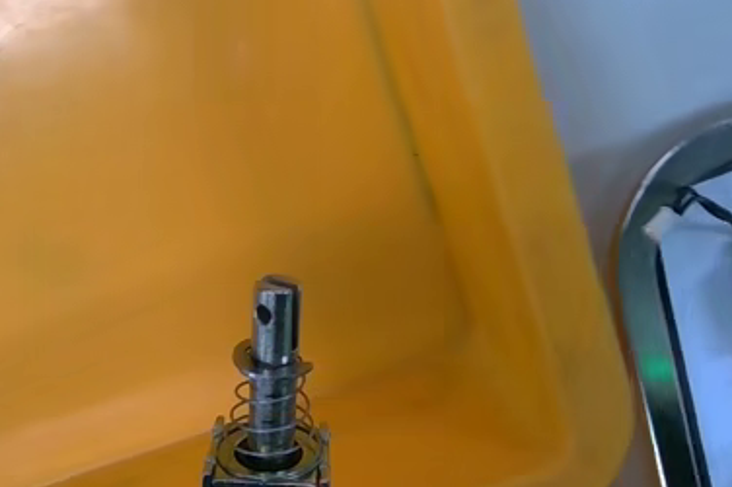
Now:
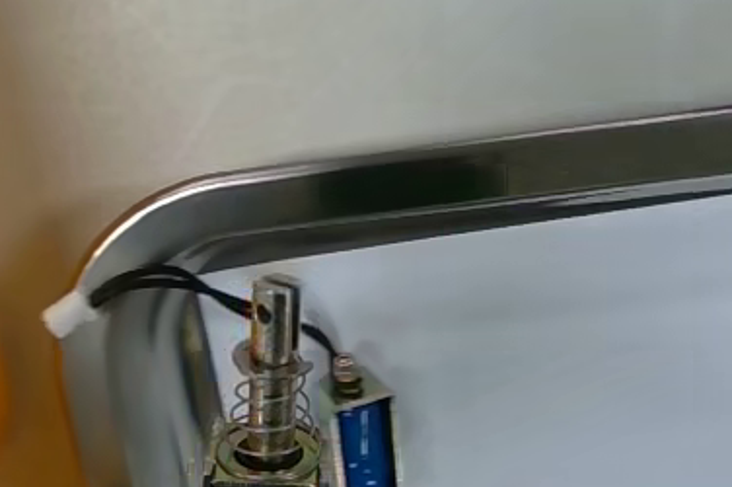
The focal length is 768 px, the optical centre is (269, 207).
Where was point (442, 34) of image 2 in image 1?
out of view
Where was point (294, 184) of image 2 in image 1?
out of view
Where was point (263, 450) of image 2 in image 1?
moved
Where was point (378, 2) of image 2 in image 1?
out of view
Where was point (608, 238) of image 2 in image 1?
out of view
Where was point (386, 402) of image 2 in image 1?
out of view
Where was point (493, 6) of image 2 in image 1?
out of view
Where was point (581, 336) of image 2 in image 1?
out of view
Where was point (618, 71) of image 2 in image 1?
out of view
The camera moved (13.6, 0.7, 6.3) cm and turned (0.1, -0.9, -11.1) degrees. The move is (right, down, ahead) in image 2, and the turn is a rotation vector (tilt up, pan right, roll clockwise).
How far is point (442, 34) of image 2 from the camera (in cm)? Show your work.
Same point in image 1: out of view, so can't triangulate
Depth by eye: about 15.8 cm
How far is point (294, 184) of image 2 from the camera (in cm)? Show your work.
Same point in image 1: out of view, so can't triangulate
Depth by eye: about 13.7 cm
